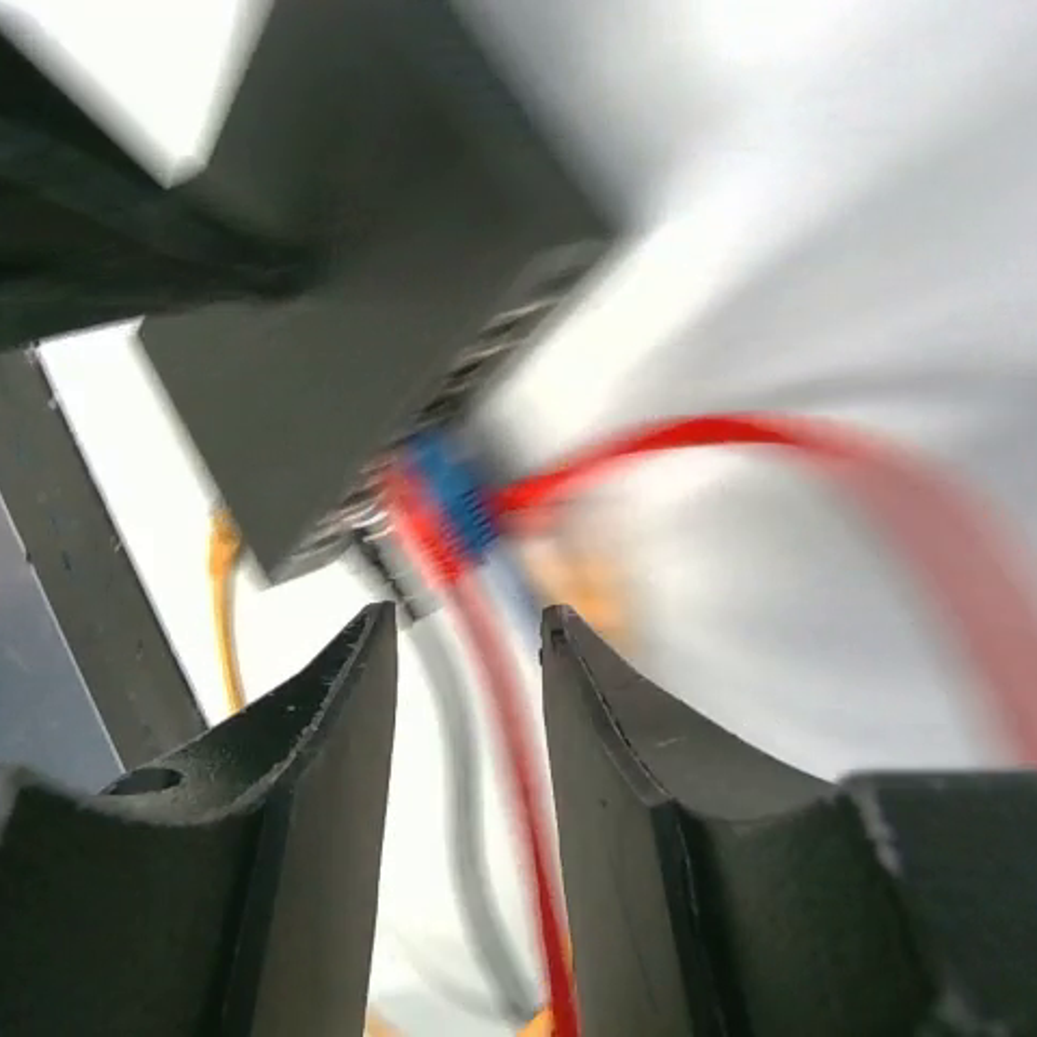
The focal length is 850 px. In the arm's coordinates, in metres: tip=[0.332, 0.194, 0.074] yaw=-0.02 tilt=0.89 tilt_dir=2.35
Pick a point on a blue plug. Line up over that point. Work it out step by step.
Blue plug: pixel (452, 502)
Where the gripper would land: (650, 533)
Error right in the picture ≈ -0.051 m
Error up in the picture ≈ 0.001 m
Picture right, in the arm's axes = (cos(yaw), sin(yaw)) = (cos(-0.02), sin(-0.02)) = (1.000, -0.020)
Picture up, in the arm's axes = (-sin(yaw), cos(yaw)) = (0.020, 1.000)
Move = error right × picture right + error up × picture up = -0.051 × (1.000, -0.020) + 0.001 × (0.020, 1.000) = (-0.051, 0.002) m
New position = tip + move = (0.332, 0.194) + (-0.051, 0.002) = (0.281, 0.196) m
Distance to move = √((-0.051)² + 0.002²) = 0.051 m
Lined up before moving (within 0.02 m)? 0.051 ≥ 0.02, so no
